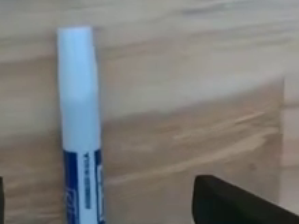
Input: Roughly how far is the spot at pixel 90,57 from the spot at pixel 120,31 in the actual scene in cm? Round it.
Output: 1 cm
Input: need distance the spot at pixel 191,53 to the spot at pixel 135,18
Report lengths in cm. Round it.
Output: 2 cm
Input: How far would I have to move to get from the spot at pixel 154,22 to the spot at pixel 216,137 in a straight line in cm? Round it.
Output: 4 cm
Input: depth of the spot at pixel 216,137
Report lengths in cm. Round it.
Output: 13 cm
